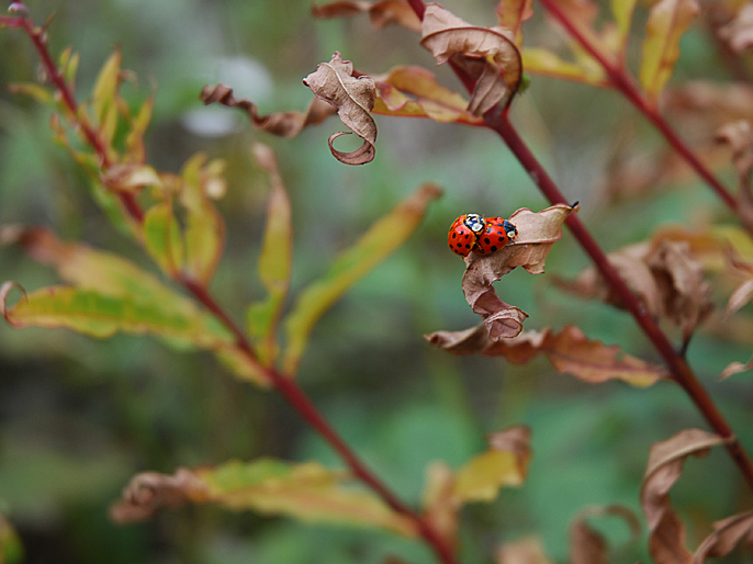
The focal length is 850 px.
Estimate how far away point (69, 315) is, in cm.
14.7
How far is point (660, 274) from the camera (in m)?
0.140
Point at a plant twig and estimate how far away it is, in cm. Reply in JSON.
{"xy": [182, 280], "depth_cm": 15.7}
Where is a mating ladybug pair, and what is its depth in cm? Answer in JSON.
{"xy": [480, 234], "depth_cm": 11.3}
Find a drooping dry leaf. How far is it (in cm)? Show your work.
Pixel: (555, 351)
Opposite edges: (428, 334), (667, 373)
Span in pixels = √((667 − 428)² + (373 − 334)²) = 242 px
Real span ≈ 3.8 cm
Depth = focal length × real span ÷ span in pixels = 850 × 3.8 ÷ 242 = 13.3 cm
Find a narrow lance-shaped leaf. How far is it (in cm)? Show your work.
Pixel: (262, 494)
Opposite edges: (126, 487), (412, 520)
Span in pixels = √((412 − 126)² + (520 − 487)²) = 288 px
Real span ≈ 5.5 cm
Depth = focal length × real span ÷ span in pixels = 850 × 5.5 ÷ 288 = 16.2 cm
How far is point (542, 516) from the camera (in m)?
0.220
